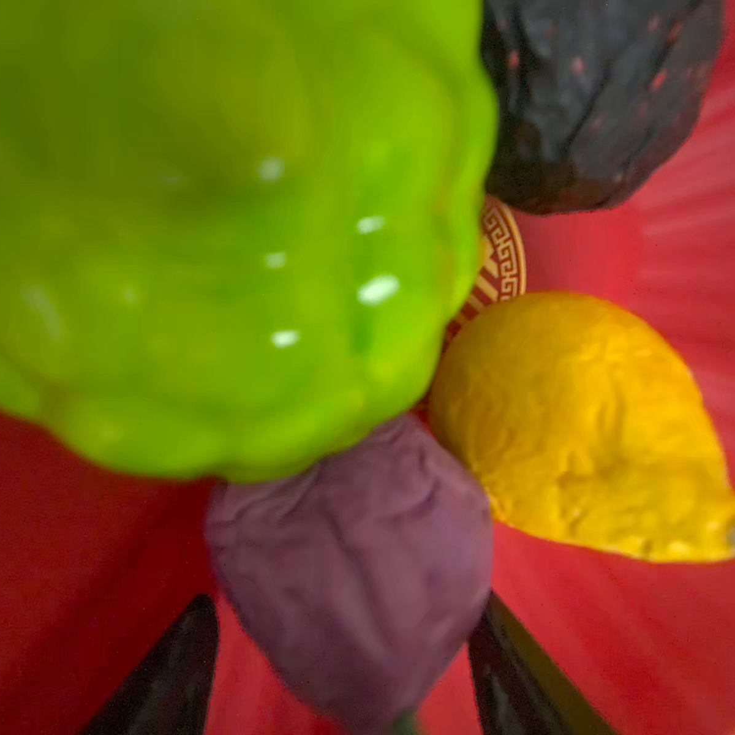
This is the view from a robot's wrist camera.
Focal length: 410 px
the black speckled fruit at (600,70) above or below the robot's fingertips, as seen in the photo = above
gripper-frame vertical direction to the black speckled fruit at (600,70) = up
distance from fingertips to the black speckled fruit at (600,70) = 105 millimeters
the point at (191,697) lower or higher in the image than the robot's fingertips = lower
